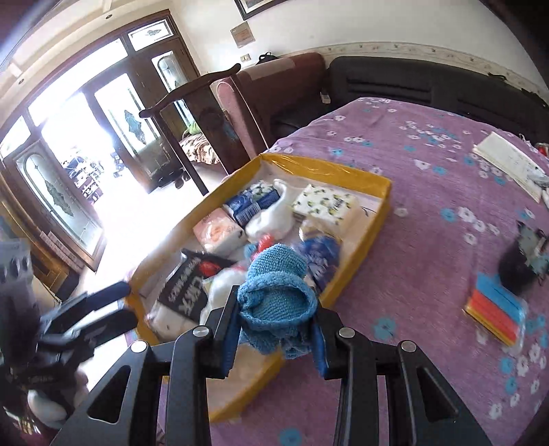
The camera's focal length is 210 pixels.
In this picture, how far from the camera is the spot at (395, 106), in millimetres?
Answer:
Roughly 454 mm
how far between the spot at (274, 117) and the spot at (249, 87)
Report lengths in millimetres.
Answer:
Roughly 295 mm
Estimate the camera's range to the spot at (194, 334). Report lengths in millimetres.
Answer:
Roughly 71 mm
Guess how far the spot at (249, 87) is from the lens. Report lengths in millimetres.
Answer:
Roughly 1069 mm
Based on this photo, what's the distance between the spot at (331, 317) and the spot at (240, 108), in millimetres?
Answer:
Roughly 1363 mm
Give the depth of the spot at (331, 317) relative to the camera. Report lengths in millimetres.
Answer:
Roughly 88 mm
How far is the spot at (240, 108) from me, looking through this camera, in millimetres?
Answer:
Roughly 1136 mm
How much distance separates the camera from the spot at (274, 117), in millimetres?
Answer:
Roughly 1298 mm
